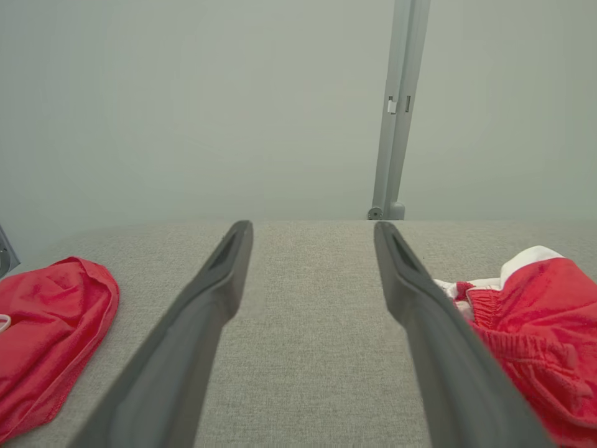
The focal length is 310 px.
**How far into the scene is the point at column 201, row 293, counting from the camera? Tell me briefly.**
Looks like 7.5 cm.

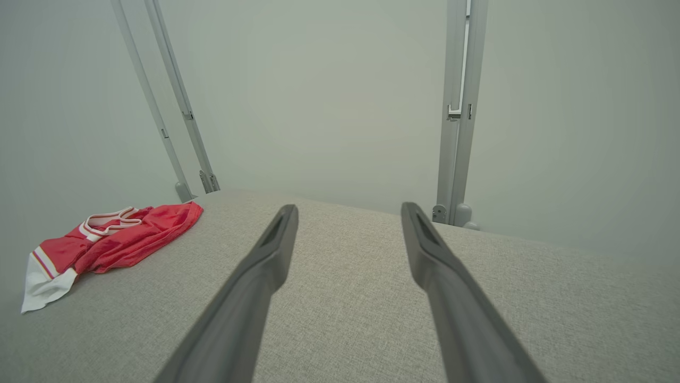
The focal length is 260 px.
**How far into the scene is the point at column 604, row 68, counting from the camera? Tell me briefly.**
Looks like 45.2 cm.

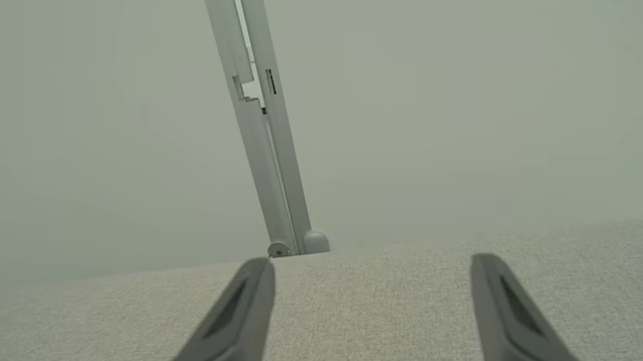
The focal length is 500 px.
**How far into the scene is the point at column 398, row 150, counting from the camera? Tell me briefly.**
Looks like 74.3 cm.

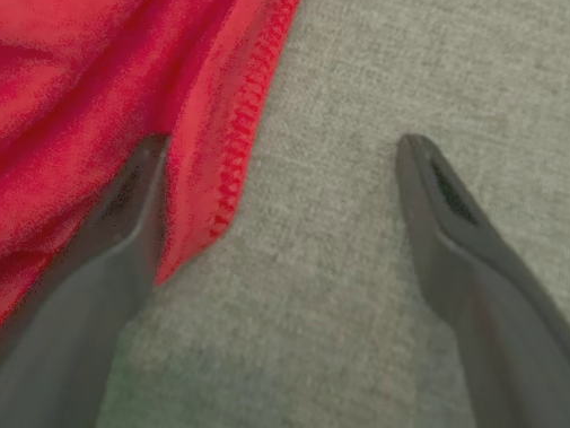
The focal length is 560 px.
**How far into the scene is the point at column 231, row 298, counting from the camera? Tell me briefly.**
Looks like 10.1 cm.

